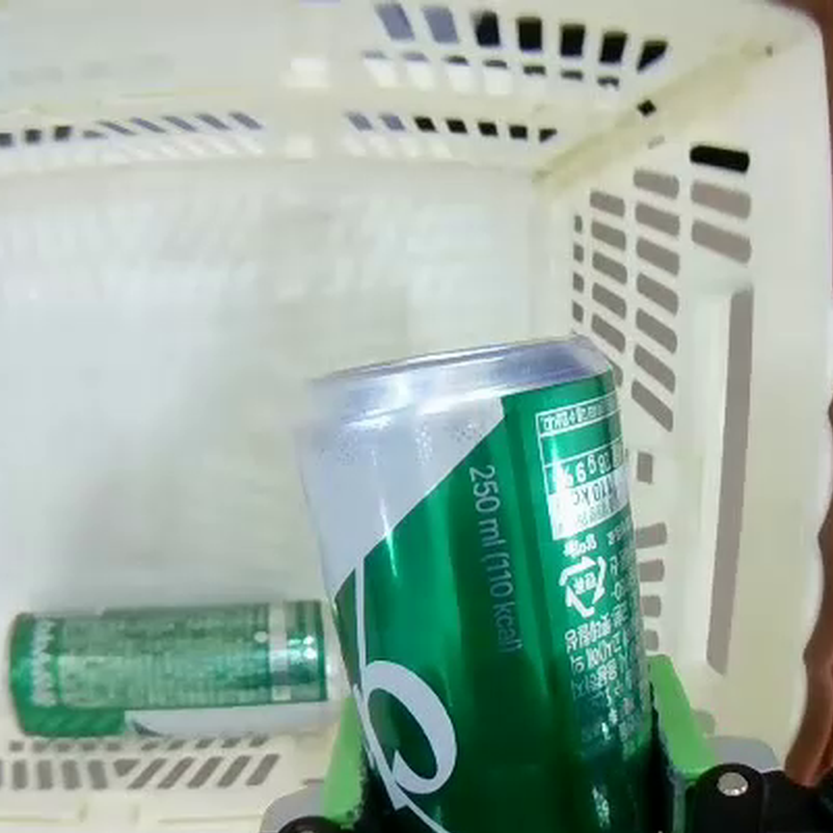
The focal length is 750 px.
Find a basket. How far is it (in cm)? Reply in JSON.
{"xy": [106, 223], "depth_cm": 26.8}
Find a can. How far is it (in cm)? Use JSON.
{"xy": [466, 472], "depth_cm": 9.6}
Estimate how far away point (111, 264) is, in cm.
27.2
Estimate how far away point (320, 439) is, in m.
0.100
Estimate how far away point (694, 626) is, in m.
0.207
